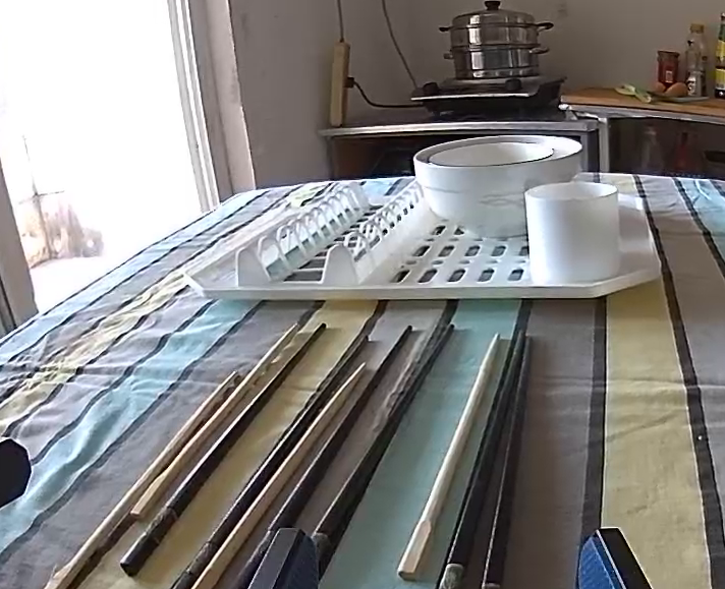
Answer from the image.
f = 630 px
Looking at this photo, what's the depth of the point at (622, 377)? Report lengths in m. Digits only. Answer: 0.32
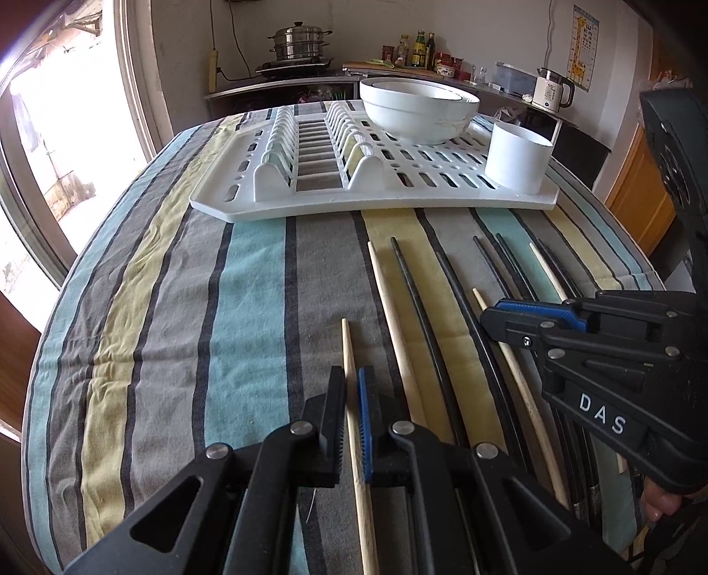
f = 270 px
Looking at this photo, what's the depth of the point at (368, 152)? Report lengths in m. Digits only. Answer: 0.20
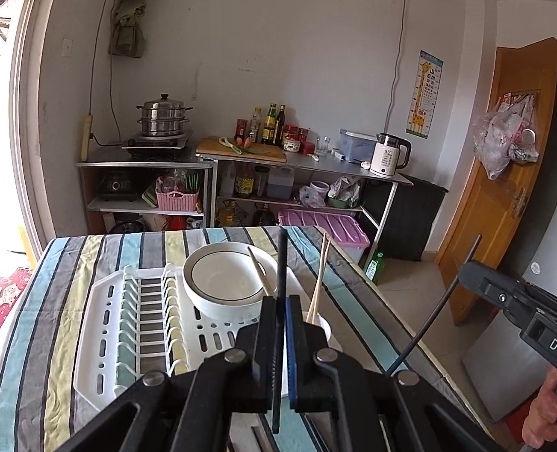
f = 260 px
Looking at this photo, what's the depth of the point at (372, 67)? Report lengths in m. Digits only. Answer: 1.45
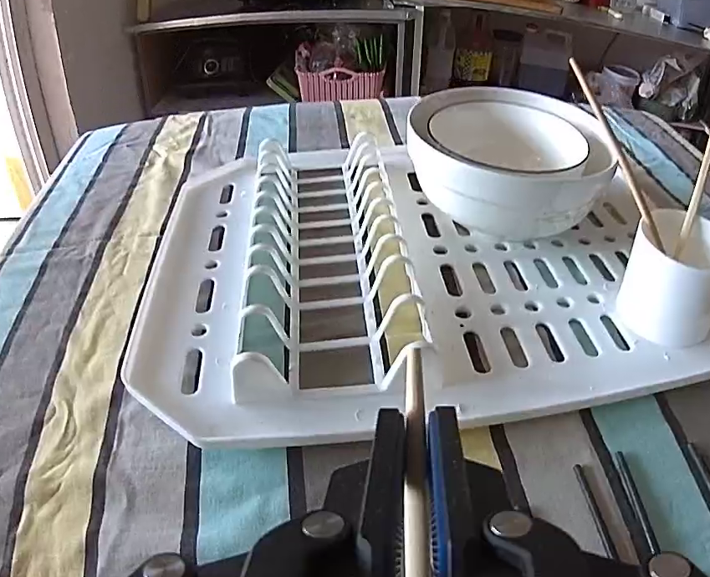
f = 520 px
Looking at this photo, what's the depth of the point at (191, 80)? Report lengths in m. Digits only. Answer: 1.33
